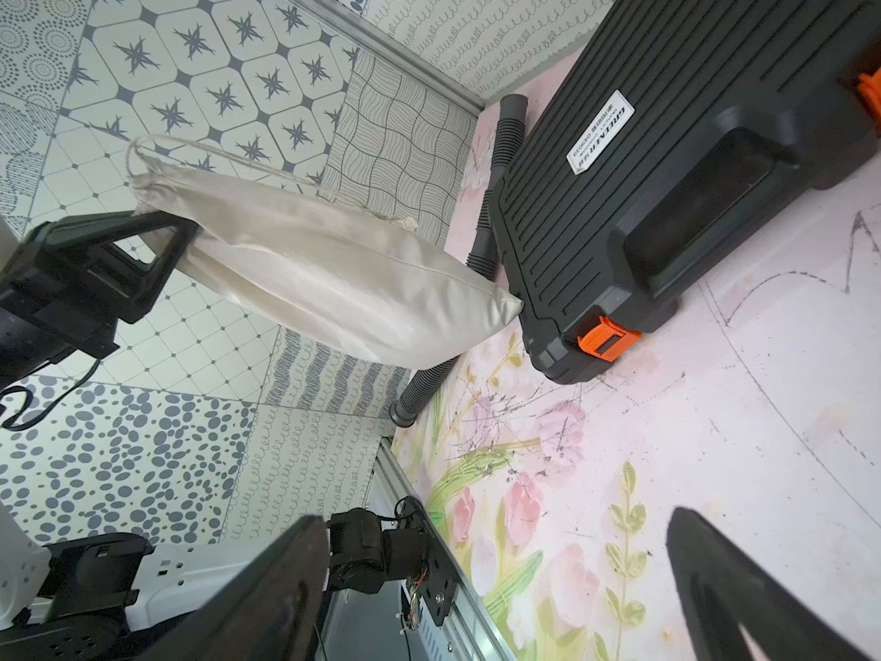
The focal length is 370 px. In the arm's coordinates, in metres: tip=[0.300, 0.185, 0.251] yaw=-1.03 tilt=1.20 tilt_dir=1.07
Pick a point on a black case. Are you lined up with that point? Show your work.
Black case: pixel (735, 76)
Spot straight below the gripper: (809, 533)
Offset right in the image ≈ 0.063 m, ignoring height (the point only appears left of the landing spot because of the viewpoint)
Offset up in the image ≈ 0.251 m
Image right, in the arm's axes = (cos(yaw), sin(yaw)) = (cos(-1.03), sin(-1.03)) = (0.515, -0.857)
Image up, in the arm's axes = (-sin(yaw), cos(yaw)) = (0.857, 0.515)
Move = offset right × image right + offset up × image up = 0.063 × (0.515, -0.857) + 0.251 × (0.857, 0.515) = (0.248, 0.075) m
New position = tip + move = (0.300, 0.185) + (0.248, 0.075) = (0.548, 0.260) m
Length of the move = √(0.248² + 0.075²) = 0.259 m
Lined up (within 0.02 m)? 0.259 ≥ 0.02, so no
